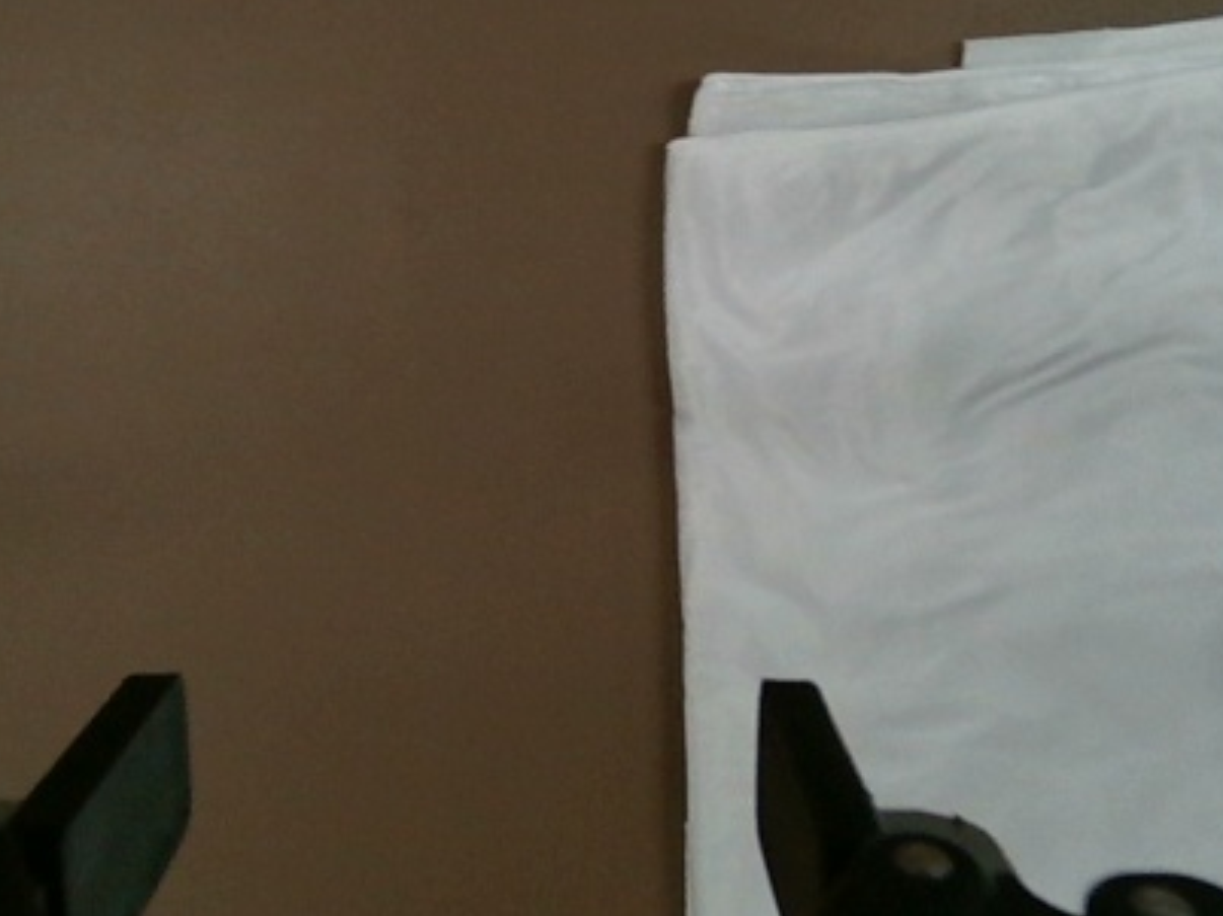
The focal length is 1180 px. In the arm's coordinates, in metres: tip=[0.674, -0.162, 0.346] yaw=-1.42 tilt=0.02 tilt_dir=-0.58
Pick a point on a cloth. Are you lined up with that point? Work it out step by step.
Cloth: at (1087, 366)
Where the gripper would land: (511, 413)
Offset right in the image ≈ 0.250 m
Offset up in the image ≈ 0.016 m
Image right, in the arm's axes = (cos(yaw), sin(yaw)) = (cos(-1.42), sin(-1.42)) = (0.150, -0.989)
Image up, in the arm's axes = (-sin(yaw), cos(yaw)) = (0.989, 0.150)
Move = offset right × image right + offset up × image up = 0.250 × (0.150, -0.989) + 0.016 × (0.989, 0.150) = (0.053, -0.245) m
New position = tip + move = (0.674, -0.162) + (0.053, -0.245) = (0.727, -0.407) m
Length of the move = √(0.053² + (-0.245)²) = 0.251 m
Lined up (within 0.02 m)? 0.251 ≥ 0.02, so no
